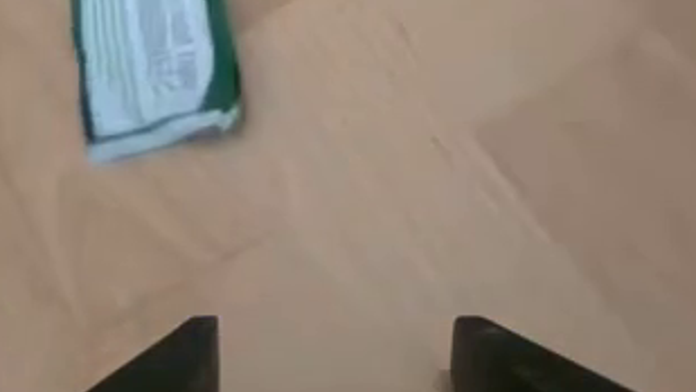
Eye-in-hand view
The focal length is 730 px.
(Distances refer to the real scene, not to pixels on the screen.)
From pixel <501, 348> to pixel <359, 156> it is 7cm.
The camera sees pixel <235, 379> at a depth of 14cm.
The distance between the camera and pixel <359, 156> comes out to 16cm.
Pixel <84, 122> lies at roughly 16cm from the camera.
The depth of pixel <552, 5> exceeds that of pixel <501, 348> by 7cm.
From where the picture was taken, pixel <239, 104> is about 16cm away.
